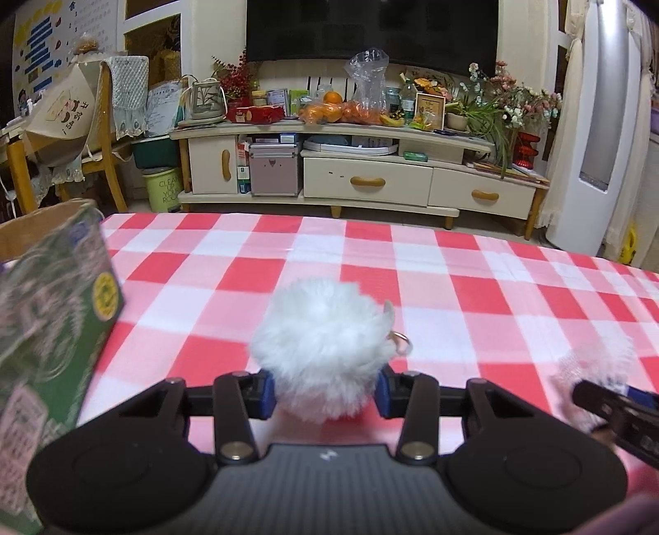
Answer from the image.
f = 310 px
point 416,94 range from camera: 105 cm
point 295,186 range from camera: 116 cm
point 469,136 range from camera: 106 cm
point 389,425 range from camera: 16 cm
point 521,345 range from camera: 20 cm
